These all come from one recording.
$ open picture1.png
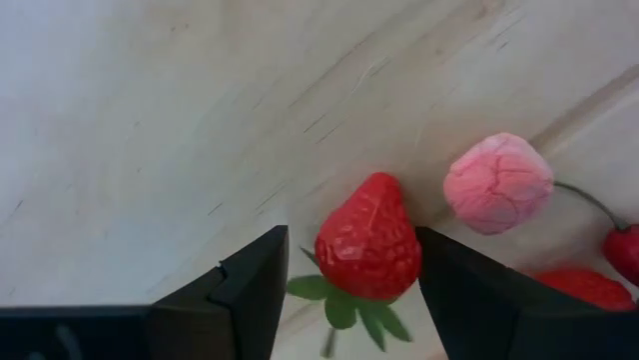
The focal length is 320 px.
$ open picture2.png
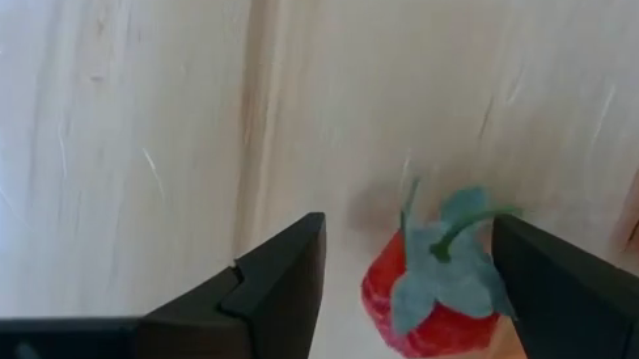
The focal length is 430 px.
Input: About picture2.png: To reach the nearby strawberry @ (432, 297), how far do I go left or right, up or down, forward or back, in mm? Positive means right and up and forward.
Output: (4, -9, -15)
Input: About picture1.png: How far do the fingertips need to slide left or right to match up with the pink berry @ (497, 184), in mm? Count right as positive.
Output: 38
